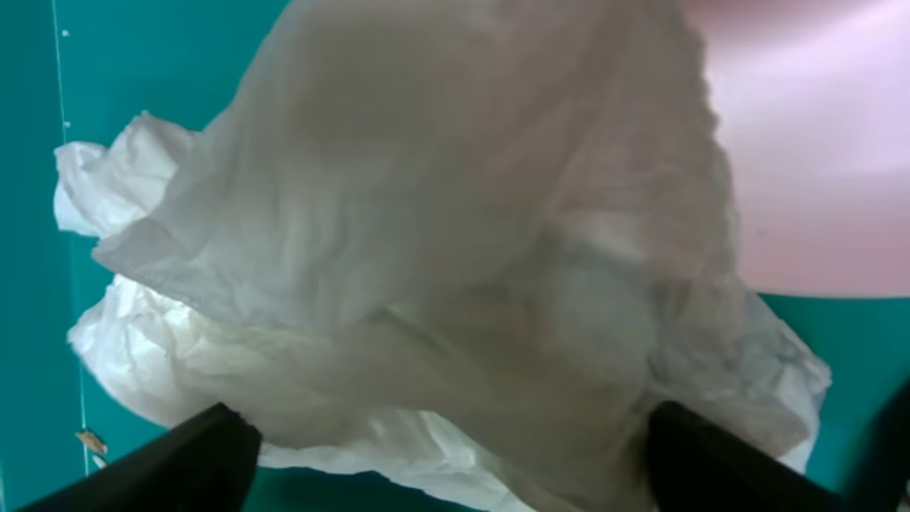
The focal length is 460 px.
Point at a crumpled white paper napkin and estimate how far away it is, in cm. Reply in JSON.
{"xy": [425, 243], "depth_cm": 8.8}
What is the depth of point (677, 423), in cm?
8.3
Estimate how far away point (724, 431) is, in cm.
7.8
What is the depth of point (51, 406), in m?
0.129
